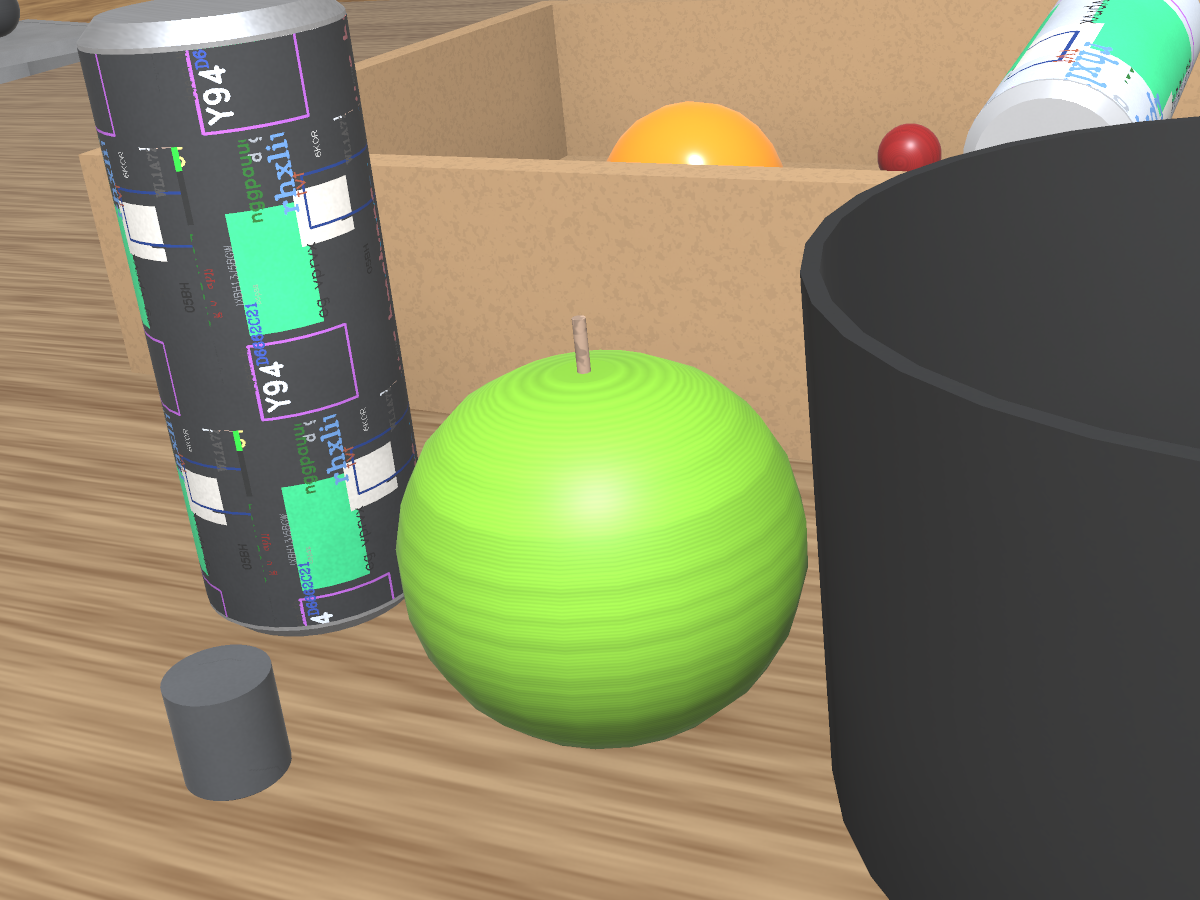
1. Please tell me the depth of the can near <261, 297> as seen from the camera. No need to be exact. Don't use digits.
Two hundred eighty-six millimetres.
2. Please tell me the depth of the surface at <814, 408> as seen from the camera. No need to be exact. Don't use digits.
Two hundred twenty-three millimetres.
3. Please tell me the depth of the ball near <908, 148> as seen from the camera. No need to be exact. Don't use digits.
Five hundred eighty-five millimetres.
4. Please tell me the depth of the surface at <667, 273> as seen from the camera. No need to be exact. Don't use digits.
Three hundred seventy-seven millimetres.
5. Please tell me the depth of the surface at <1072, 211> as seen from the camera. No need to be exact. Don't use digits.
Two hundred ninety-two millimetres.
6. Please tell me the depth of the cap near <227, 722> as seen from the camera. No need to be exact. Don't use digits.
Two hundred sixty-four millimetres.
